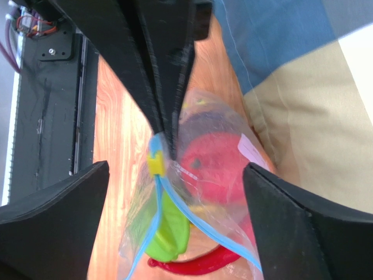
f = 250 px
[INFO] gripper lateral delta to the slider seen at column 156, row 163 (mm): left by 11
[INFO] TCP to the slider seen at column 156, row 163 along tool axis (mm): 8
